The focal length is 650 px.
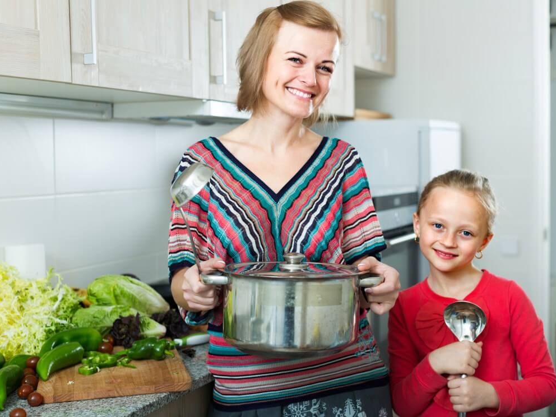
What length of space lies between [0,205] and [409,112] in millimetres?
1898

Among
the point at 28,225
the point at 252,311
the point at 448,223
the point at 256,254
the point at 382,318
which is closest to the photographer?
the point at 252,311

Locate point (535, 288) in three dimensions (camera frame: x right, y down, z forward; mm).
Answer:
(1058, 328, 2676)

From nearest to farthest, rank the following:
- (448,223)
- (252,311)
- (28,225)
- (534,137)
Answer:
(252,311), (448,223), (28,225), (534,137)

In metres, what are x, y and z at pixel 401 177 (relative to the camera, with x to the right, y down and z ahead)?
(0.48, -0.12, 2.53)

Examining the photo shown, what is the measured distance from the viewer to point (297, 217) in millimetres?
1110

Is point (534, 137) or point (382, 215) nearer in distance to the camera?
point (382, 215)

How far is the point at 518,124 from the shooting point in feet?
8.72

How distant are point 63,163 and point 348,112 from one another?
46.8 inches

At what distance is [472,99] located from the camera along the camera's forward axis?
273 centimetres

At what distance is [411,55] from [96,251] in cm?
172

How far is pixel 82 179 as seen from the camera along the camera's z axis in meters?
1.71

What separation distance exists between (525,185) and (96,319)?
1908 millimetres

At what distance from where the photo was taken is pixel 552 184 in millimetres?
3734

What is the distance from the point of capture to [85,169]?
1.72 m

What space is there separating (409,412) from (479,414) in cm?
13

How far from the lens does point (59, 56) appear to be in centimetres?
121

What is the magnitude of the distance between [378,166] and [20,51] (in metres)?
1.68

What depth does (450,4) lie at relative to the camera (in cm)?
276

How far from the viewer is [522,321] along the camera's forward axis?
1273 millimetres

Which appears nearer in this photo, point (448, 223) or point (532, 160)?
point (448, 223)

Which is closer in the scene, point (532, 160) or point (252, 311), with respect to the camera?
point (252, 311)

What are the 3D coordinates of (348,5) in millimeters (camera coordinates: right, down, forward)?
(262, -752, 2409)
